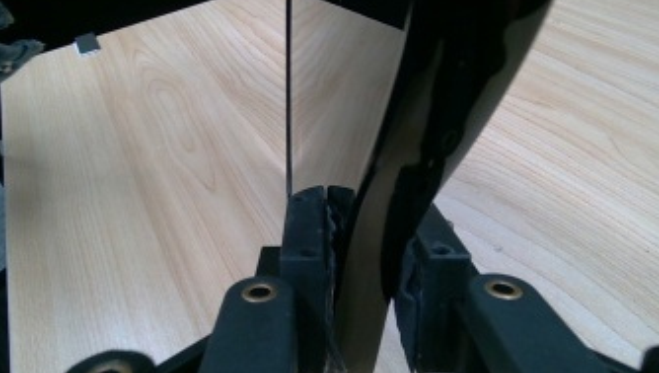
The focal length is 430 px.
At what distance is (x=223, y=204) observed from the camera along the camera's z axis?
0.264 meters

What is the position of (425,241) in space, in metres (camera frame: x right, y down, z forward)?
(0.018, 0.010, 0.079)

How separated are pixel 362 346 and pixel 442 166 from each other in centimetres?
4.7

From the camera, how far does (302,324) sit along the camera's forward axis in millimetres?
75

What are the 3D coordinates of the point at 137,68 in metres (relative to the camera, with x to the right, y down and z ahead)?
(-0.184, -0.113, 0.405)

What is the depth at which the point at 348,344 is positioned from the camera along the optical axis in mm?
91

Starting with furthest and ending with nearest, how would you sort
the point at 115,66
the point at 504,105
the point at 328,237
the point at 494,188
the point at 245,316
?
1. the point at 115,66
2. the point at 504,105
3. the point at 494,188
4. the point at 328,237
5. the point at 245,316

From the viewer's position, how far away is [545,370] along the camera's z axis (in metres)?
0.053

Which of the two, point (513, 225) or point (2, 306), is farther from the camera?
point (2, 306)

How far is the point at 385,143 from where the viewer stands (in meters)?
0.063

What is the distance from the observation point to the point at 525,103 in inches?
12.15

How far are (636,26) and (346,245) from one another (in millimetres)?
419

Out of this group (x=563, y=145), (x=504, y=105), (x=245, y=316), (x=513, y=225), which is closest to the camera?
(x=245, y=316)

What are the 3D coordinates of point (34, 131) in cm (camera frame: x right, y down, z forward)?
(-24.1, -4.5, 34.3)

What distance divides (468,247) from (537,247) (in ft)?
0.113

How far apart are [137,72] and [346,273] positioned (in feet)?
1.267

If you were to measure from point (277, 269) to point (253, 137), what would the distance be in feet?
0.765

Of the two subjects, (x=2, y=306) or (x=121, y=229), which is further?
(x=2, y=306)

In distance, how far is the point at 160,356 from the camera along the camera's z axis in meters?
0.195

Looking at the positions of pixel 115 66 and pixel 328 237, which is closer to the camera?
pixel 328 237

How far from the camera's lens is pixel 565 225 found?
22.9cm

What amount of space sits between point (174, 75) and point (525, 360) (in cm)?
39.2

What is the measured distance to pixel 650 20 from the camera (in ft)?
1.238
